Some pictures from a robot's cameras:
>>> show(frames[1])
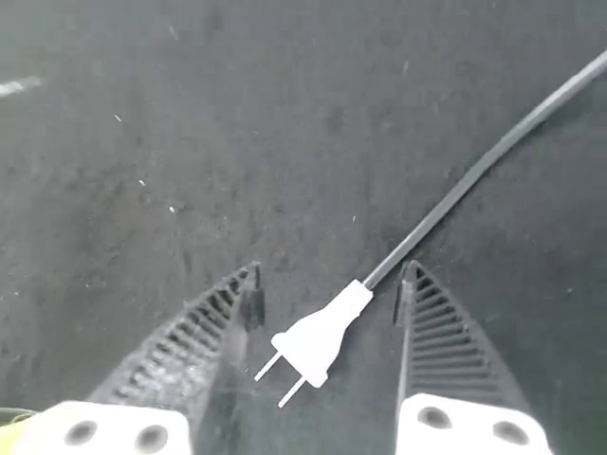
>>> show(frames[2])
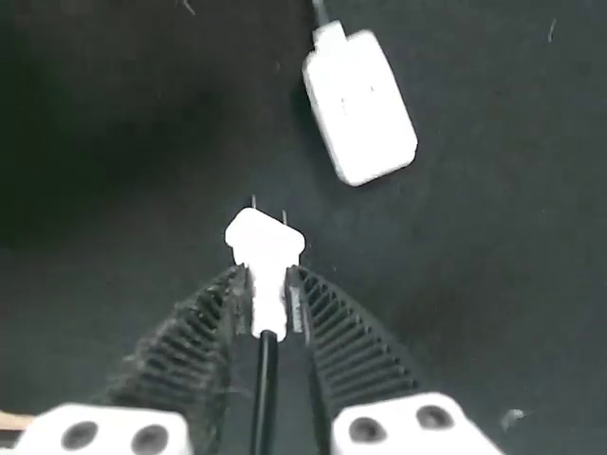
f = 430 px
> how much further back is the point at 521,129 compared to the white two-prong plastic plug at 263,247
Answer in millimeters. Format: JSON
{"answer_mm": 56}
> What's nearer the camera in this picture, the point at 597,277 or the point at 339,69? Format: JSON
{"answer": "point at 339,69"}
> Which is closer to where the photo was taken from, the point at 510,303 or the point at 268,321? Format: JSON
{"answer": "point at 268,321"}
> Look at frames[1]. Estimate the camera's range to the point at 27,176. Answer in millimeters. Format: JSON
{"answer_mm": 228}
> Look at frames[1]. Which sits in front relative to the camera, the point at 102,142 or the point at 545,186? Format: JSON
{"answer": "point at 545,186"}
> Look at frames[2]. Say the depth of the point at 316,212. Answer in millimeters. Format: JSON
{"answer_mm": 182}
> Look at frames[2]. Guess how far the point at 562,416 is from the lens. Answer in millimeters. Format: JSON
{"answer_mm": 225}
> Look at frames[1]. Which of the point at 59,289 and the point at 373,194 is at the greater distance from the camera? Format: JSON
{"answer": "point at 59,289"}
